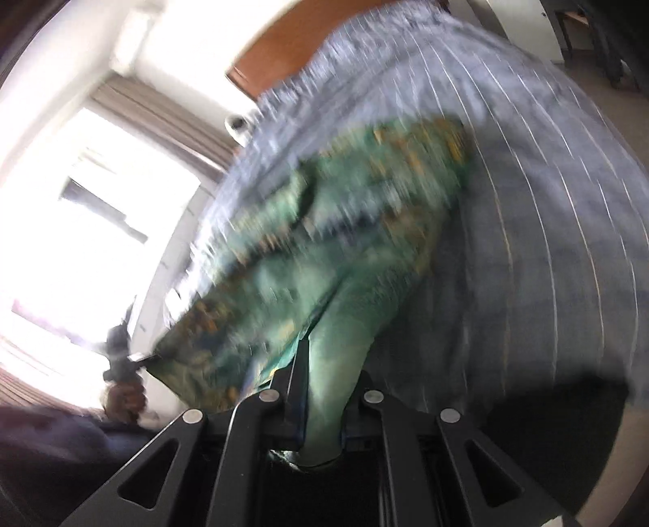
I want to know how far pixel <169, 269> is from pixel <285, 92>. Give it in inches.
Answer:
69.3 inches.
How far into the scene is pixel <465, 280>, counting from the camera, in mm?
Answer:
224 millimeters.
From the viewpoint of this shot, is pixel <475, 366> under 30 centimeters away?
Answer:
Yep.
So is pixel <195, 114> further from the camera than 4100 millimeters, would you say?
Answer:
Nope.
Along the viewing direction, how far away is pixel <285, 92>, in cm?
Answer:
135.6 centimeters.
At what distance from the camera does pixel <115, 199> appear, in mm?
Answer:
2066 millimeters.
